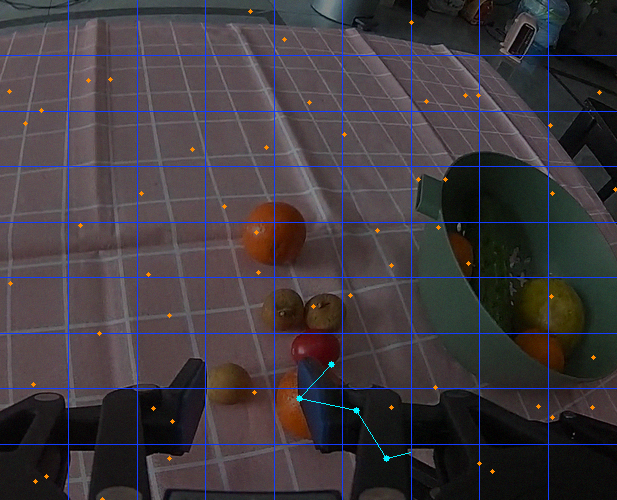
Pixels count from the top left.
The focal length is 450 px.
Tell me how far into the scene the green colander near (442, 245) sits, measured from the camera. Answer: It's roughly 26.5 cm from the lens.
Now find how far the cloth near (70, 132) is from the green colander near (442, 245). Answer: 30.3 cm
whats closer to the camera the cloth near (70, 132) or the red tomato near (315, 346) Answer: The red tomato is the nearer one.
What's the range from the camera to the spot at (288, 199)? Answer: 35.2 cm or so.
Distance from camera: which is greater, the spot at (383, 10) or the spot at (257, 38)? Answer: Farther: the spot at (383, 10)
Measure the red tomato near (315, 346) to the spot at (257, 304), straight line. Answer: The distance is about 5.2 cm.
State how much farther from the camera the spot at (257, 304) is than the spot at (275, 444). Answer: It's 5.0 cm farther away.
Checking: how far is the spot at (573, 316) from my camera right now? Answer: Close to 29.4 cm.
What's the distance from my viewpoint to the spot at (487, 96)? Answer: The spot at (487, 96) sits about 58.5 cm away.
